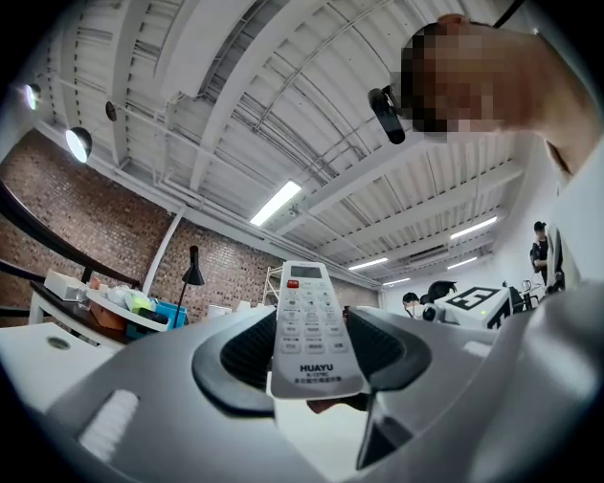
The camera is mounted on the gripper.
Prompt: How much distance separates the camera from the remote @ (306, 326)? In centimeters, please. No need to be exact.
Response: The remote @ (306, 326) lies at roughly 9 cm from the camera.

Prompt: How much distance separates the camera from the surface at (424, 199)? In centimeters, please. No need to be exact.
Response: The surface at (424, 199) lies at roughly 229 cm from the camera.

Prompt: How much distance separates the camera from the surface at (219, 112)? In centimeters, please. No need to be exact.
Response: The surface at (219, 112) lies at roughly 116 cm from the camera.

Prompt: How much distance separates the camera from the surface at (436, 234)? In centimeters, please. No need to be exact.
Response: The surface at (436, 234) lies at roughly 317 cm from the camera.

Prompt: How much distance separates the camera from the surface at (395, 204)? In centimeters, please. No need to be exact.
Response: The surface at (395, 204) lies at roughly 254 cm from the camera.

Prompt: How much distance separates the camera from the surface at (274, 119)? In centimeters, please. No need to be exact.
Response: The surface at (274, 119) lies at roughly 148 cm from the camera.

